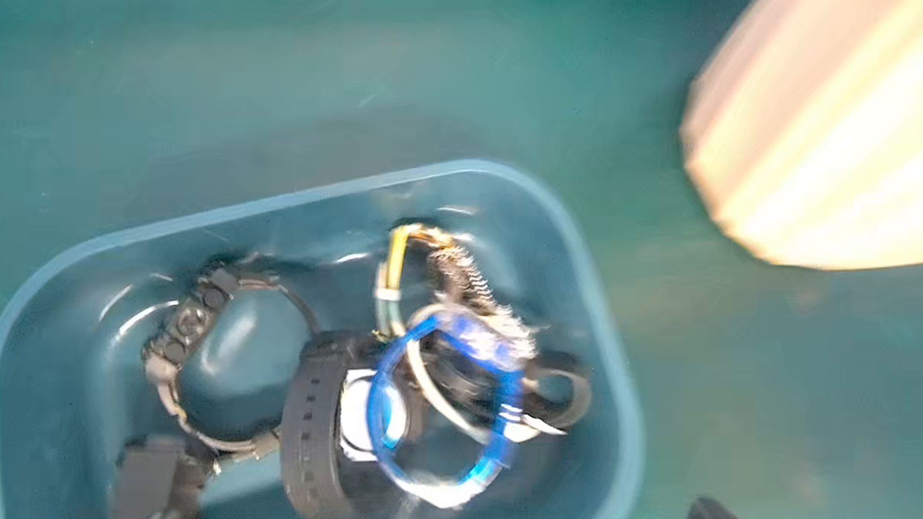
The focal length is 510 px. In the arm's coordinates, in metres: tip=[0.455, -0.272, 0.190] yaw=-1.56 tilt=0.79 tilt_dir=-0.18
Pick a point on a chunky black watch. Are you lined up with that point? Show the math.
Chunky black watch: pixel (319, 437)
Spot straight below the gripper: (376, 430)
Error right in the image: about -0.024 m
Error up in the image: about -0.002 m
Image right, in the arm's axes = (cos(yaw), sin(yaw)) = (cos(-1.56), sin(-1.56)) = (0.011, -1.000)
Image up, in the arm's axes = (-sin(yaw), cos(yaw)) = (1.000, 0.011)
Move = error right * image right + error up * image up = -0.024 * (0.011, -1.000) + (-0.002) * (1.000, 0.011) = (-0.002, 0.024) m
New position = tip + move = (0.455, -0.272) + (-0.002, 0.024) = (0.453, -0.248) m
Distance to move = sqrt((-0.002)^2 + 0.024^2) = 0.024 m
Lined up (within 0.02 m)? 0.024 >= 0.02, so no
